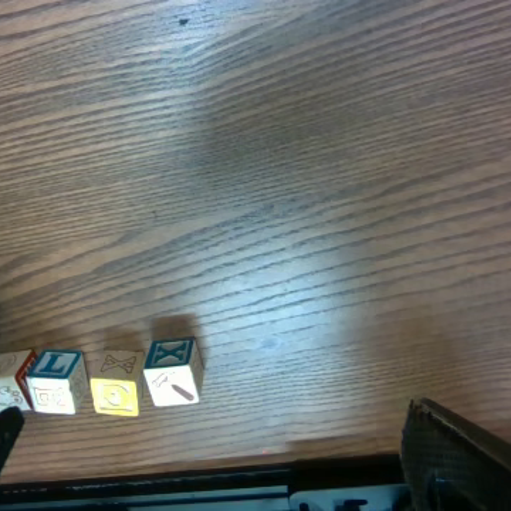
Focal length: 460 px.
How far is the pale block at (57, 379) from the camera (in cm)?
30.4
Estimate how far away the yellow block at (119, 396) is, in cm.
30.3
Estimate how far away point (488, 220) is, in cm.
24.4
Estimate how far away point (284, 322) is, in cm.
28.9
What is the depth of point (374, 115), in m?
0.229
